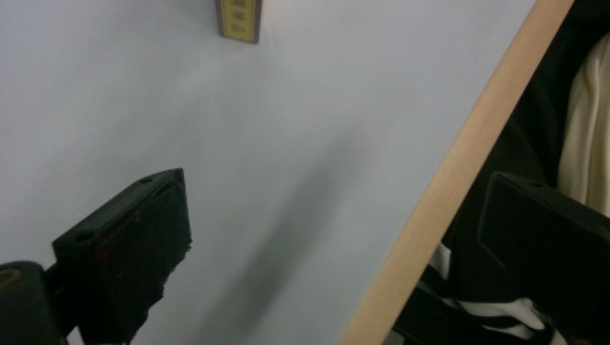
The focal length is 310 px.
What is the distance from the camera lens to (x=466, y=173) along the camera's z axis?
19.8cm

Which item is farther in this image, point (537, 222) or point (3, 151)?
point (3, 151)

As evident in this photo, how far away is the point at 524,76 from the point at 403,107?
0.322ft

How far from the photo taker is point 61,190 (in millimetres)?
157

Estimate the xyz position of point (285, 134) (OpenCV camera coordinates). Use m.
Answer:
(-0.011, -0.022, 0.180)

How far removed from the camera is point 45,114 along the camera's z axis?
0.16m

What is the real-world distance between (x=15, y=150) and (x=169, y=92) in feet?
0.26

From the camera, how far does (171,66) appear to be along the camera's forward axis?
17.4 cm

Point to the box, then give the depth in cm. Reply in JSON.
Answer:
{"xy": [239, 17], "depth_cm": 15.9}

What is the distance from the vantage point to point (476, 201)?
239 mm

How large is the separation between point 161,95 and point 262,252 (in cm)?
10.2

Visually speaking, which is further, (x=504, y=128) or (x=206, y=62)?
(x=504, y=128)

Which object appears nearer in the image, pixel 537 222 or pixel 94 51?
pixel 537 222

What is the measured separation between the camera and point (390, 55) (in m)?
0.20

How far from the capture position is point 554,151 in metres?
0.24

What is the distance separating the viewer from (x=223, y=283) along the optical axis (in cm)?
16.5

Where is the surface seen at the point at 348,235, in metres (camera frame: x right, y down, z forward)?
(0.025, 0.036, 0.179)

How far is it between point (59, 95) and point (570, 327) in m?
0.22
